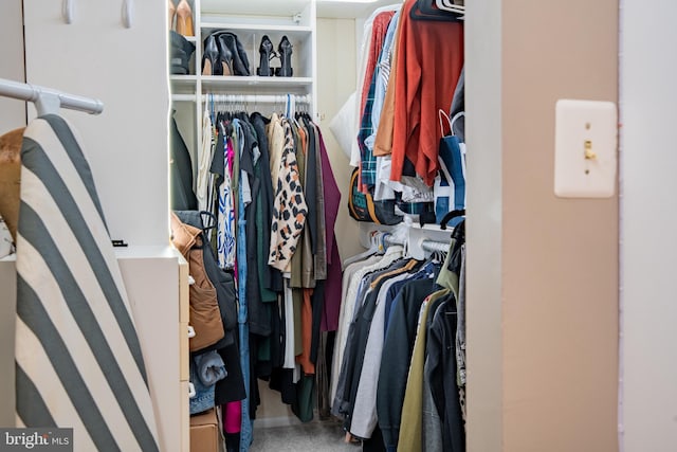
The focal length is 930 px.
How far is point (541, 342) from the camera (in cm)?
111.6
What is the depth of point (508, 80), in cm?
110.6
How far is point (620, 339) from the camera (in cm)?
112.2
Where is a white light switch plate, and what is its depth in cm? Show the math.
Position in the image: (575, 147)
Opposite edges: (584, 197), (586, 101)
Size in pixels = sqrt((586 - 584)^2 + (197 - 101)^2) = 96 px
Real size ≈ 11.5 cm
Distance = focal length * real size / size in pixels = 930 * 11.5 / 96 = 111.4 cm
